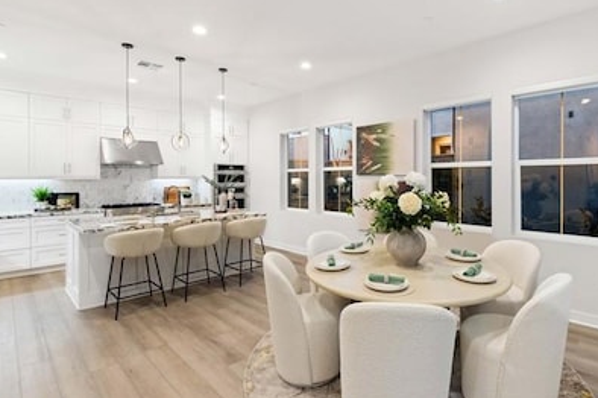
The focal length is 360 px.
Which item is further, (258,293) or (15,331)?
(258,293)

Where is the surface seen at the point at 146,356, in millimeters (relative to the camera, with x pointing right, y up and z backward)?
(-1131, -1186, -2959)

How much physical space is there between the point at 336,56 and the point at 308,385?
3.68 m

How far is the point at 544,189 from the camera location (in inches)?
132

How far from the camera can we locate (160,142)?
6.85 m

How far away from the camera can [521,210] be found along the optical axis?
3499mm

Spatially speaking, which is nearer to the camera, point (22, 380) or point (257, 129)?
point (22, 380)

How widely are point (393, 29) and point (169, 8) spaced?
85.2 inches

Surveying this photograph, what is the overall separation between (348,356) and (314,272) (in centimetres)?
77

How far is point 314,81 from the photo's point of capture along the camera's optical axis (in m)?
5.55

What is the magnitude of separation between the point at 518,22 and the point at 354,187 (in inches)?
113

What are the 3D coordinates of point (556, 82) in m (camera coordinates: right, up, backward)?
(2.45, 1.10, -3.08)

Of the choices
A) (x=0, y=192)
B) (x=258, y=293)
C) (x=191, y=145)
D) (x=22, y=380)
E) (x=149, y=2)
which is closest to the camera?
(x=22, y=380)

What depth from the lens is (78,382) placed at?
264 cm

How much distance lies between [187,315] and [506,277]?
2944mm

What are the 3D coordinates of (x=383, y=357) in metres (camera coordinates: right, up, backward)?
(0.37, -0.67, -1.53)

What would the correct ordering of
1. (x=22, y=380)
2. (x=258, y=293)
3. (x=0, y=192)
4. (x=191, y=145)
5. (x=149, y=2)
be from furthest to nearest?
(x=191, y=145), (x=0, y=192), (x=258, y=293), (x=149, y=2), (x=22, y=380)

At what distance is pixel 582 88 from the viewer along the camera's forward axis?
3013 millimetres

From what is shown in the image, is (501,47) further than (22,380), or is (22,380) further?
(501,47)

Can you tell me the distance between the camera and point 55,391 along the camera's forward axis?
2.55 meters

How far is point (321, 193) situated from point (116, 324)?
3436 millimetres

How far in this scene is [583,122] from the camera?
9.97ft

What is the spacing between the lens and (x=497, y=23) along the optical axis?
10.6 feet
